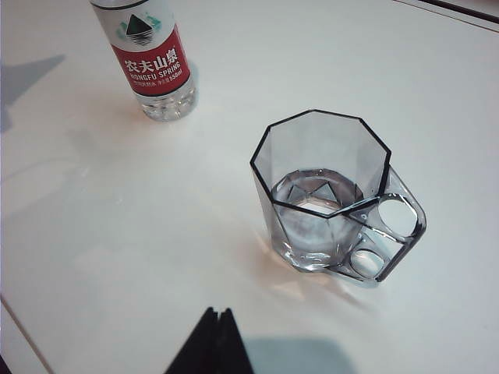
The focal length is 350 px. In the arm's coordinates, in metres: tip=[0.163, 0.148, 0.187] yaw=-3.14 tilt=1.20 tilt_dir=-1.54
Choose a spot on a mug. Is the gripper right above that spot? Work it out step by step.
Mug: pixel (331, 195)
Spot straight below the gripper: below the image
Offset right in the image ≈ 0.059 m
Offset up in the image ≈ 0.136 m
Image right, in the arm's axes = (cos(yaw), sin(yaw)) = (cos(-3.14), sin(-3.14)) = (-1.000, -0.002)
Image up, in the arm's axes = (-sin(yaw), cos(yaw)) = (0.002, -1.000)
Move = offset right × image right + offset up × image up = 0.059 × (-1.000, -0.002) + 0.136 × (0.002, -1.000) = (-0.059, -0.136) m
Target = tip + move = (0.163, 0.148) + (-0.059, -0.136) = (0.104, 0.012) m
Length of the move = √((-0.059)² + (-0.136)²) = 0.148 m
Lined up (within 0.02 m)? 0.148 ≥ 0.02, so no
